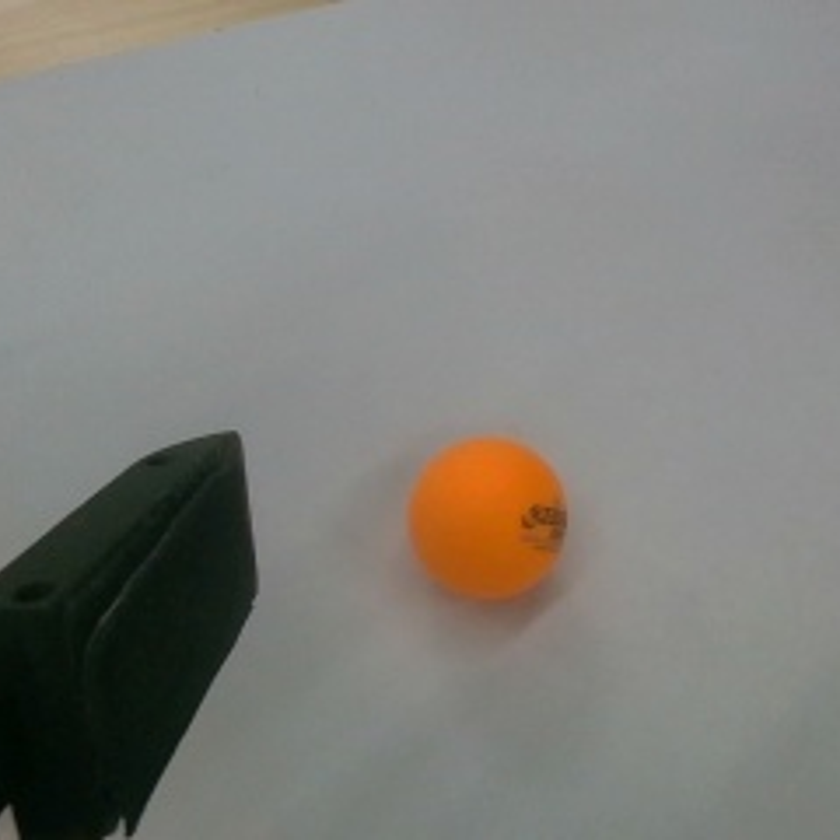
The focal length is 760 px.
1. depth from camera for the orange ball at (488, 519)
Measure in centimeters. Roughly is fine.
Approximately 17 cm
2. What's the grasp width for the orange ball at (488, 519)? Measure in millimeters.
Approximately 37 mm
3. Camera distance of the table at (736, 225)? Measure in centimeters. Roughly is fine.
Approximately 31 cm
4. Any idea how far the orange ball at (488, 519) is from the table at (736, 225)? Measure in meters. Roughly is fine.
Approximately 0.19 m
